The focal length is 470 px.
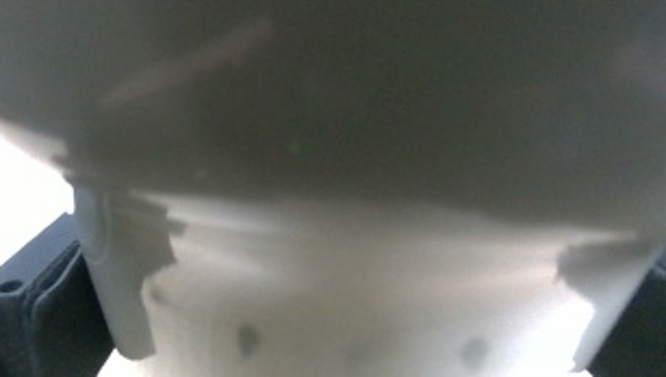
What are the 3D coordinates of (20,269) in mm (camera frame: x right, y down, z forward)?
(-46, 12, 65)

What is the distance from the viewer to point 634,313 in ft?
0.251

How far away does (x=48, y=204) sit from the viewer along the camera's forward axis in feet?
0.856

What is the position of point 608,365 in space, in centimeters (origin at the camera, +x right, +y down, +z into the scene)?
(4.5, 2.9, 8.2)

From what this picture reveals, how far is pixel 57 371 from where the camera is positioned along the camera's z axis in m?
0.067

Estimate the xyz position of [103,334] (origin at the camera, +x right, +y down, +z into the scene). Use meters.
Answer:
(-0.040, 0.025, 0.078)

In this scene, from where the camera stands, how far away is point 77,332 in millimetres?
71

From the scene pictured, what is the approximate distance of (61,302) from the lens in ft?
0.220

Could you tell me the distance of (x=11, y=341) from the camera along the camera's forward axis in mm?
61

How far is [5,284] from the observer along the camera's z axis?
0.204ft

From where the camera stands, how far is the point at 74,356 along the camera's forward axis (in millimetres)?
71

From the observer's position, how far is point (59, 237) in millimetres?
74
